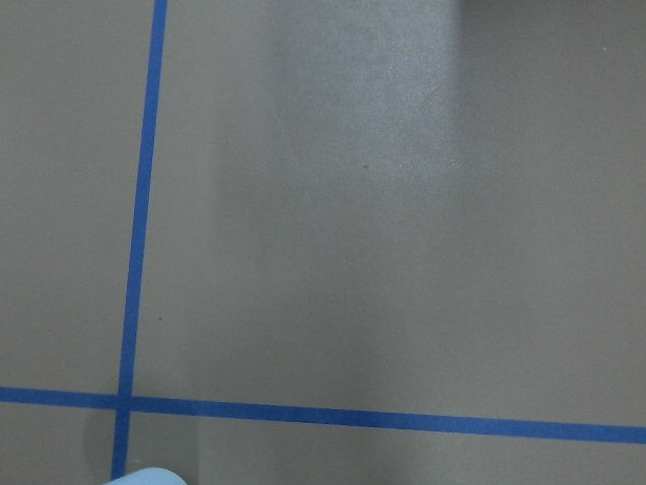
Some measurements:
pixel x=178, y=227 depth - 33.6 cm
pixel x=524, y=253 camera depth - 31.4 cm
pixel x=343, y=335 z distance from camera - 31.9 cm
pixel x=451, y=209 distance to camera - 32.1 cm
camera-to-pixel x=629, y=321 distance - 30.4 cm
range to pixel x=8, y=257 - 34.5 cm
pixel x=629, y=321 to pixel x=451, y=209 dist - 13.1 cm
